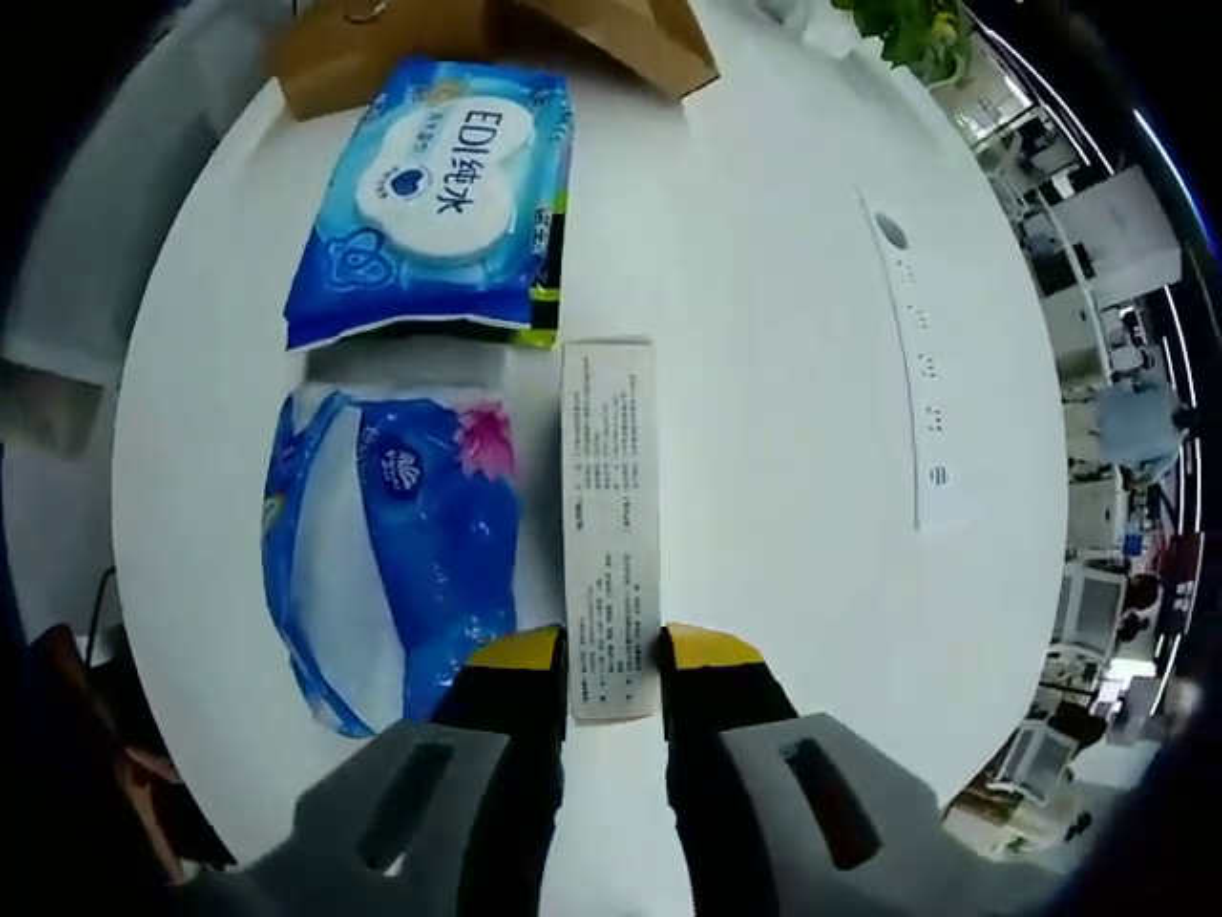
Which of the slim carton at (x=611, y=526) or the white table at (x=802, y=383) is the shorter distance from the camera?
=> The slim carton is nearer.
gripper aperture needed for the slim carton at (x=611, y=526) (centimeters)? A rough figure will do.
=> Best guess: 3 cm.
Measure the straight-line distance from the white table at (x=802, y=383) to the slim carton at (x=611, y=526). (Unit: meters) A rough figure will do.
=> The distance is about 0.15 m.
